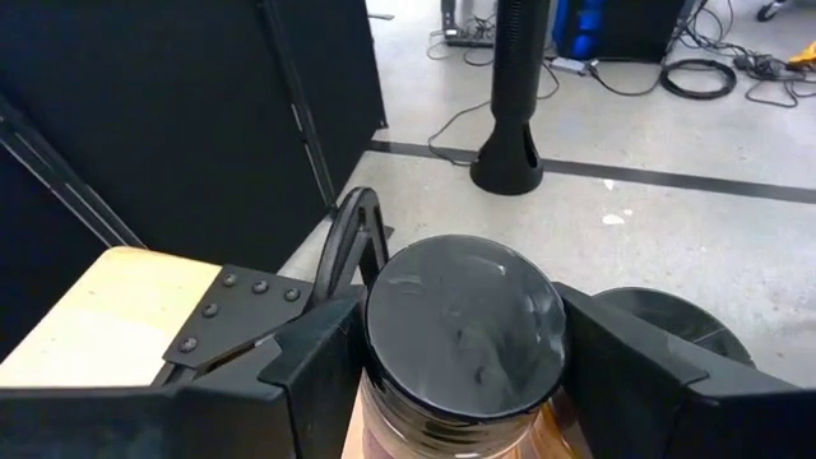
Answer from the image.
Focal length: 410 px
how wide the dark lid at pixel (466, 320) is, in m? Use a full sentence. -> The dark lid at pixel (466, 320) has a width of 0.042 meters.
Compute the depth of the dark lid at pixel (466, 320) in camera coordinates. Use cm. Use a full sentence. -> The dark lid at pixel (466, 320) is at a depth of 8.9 centimeters.
